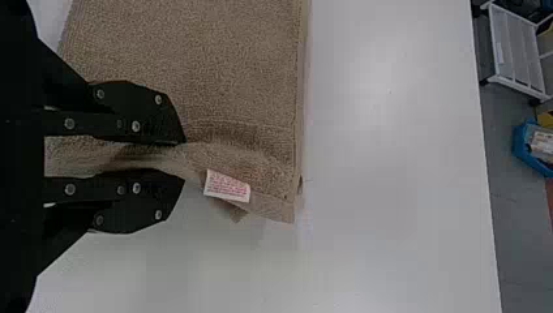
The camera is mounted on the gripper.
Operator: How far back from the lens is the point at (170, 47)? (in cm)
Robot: about 21.0 centimeters
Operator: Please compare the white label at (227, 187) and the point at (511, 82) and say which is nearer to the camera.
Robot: the white label at (227, 187)
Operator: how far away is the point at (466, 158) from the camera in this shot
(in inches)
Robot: about 11.5 inches
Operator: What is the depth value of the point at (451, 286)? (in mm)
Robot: about 246 millimeters
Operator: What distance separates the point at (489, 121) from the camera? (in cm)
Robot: about 154.4 centimeters
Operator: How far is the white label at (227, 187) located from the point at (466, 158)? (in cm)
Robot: about 25.4 centimeters
